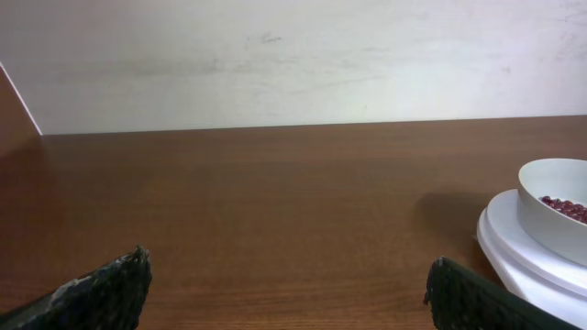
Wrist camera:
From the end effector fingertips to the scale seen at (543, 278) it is 26.7 cm.
